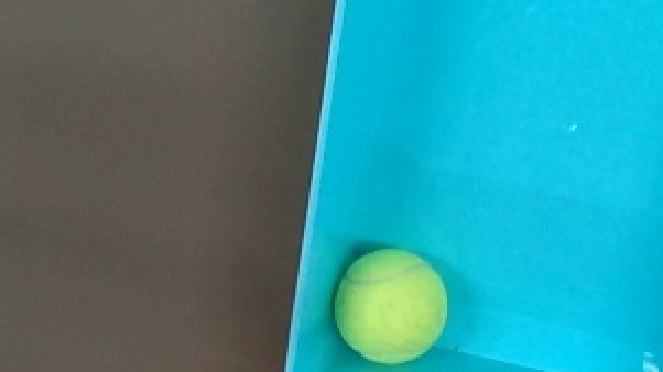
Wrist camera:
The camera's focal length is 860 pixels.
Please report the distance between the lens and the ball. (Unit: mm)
483
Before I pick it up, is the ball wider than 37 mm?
yes
